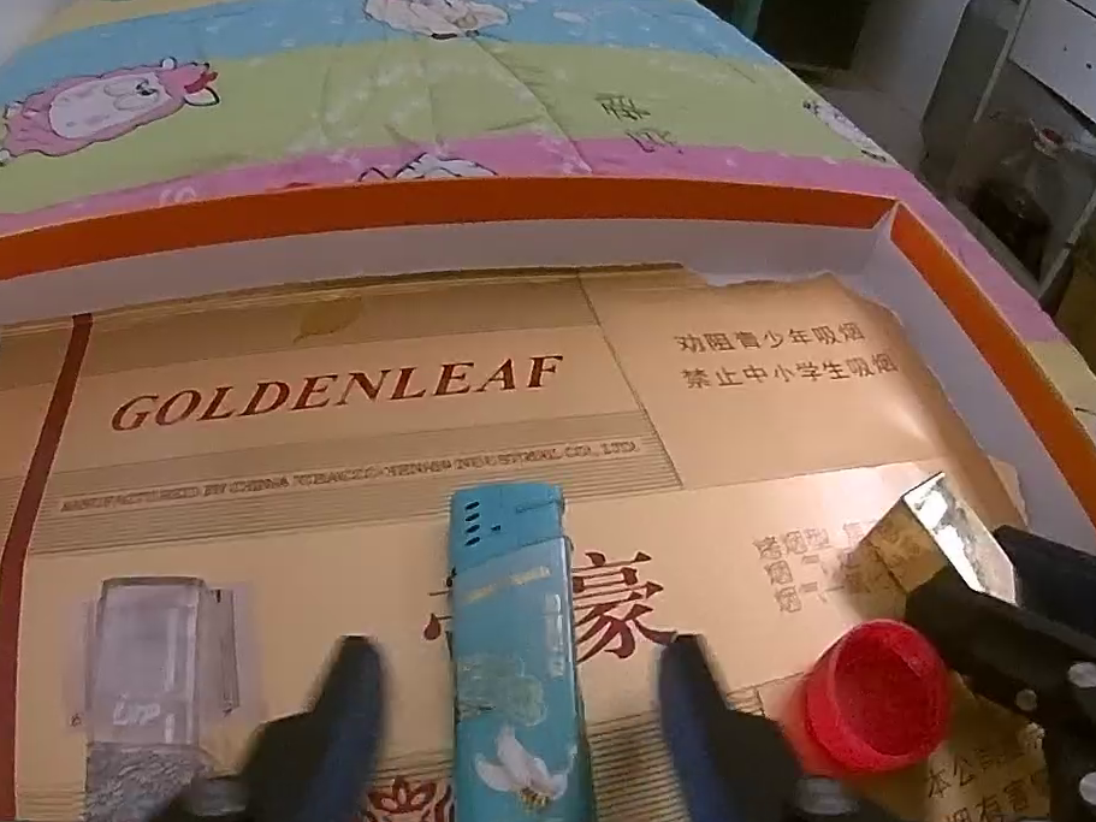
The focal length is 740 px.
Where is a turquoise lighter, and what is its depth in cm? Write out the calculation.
Location: (521, 719)
Edge pixels: (454, 708), (583, 706)
Size in pixels = √((583 - 454)² + (708 - 706)²) = 129 px
Physical size ≈ 2.2 cm
Distance = focal length · physical size / size in pixels = 740 · 2.2 / 129 = 12.6 cm
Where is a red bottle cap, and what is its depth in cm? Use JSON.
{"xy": [877, 701], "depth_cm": 13.3}
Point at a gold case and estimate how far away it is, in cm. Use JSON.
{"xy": [931, 544], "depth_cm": 14.4}
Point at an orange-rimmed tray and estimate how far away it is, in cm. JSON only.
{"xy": [413, 207], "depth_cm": 18.8}
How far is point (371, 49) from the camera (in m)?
0.33
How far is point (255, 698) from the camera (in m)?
0.12
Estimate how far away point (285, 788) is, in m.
0.08
